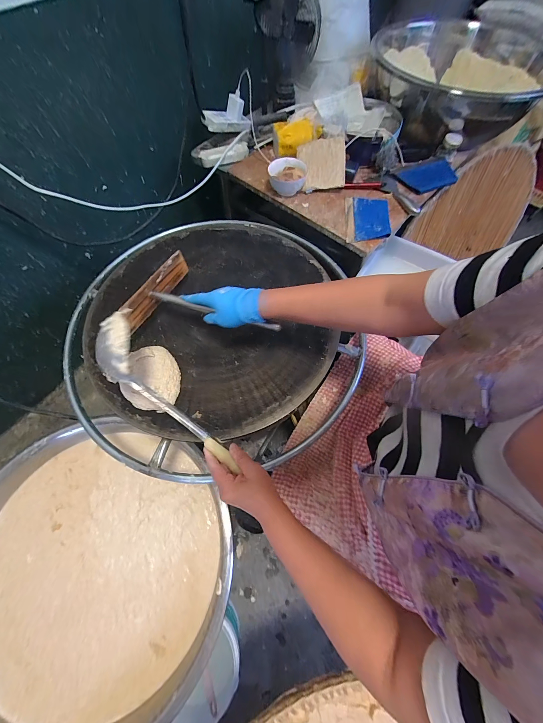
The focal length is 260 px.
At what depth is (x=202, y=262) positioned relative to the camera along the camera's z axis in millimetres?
688

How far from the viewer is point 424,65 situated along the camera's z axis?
927 millimetres

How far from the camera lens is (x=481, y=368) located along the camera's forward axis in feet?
0.742

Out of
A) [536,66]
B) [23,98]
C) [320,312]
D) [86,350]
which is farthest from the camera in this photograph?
[536,66]

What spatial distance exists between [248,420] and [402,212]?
761 millimetres

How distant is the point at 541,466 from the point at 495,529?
0.055 m

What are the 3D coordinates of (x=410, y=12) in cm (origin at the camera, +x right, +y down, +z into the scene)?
(67.2, -169.2, 127.4)

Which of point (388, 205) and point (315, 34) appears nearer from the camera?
point (388, 205)

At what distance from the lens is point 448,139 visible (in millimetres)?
817

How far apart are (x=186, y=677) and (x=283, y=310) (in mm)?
671

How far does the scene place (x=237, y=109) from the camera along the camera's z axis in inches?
38.57

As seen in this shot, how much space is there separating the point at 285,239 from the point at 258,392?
44.6 cm

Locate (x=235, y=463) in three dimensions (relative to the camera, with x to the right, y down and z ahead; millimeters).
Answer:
(-54, 155, 400)

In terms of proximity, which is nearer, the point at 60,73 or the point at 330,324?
the point at 330,324

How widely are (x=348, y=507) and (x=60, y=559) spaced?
654 millimetres

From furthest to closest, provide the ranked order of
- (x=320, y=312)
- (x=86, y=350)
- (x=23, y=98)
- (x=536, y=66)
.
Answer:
(x=536, y=66) → (x=23, y=98) → (x=86, y=350) → (x=320, y=312)

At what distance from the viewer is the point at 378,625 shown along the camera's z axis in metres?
0.285

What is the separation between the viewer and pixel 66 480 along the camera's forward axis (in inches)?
25.93

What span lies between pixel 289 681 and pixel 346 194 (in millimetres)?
1442

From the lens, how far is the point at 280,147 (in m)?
0.874

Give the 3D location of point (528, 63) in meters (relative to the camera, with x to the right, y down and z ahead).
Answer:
(0.790, -0.918, 0.808)

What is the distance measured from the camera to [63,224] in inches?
32.81

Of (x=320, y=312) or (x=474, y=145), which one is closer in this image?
(x=320, y=312)
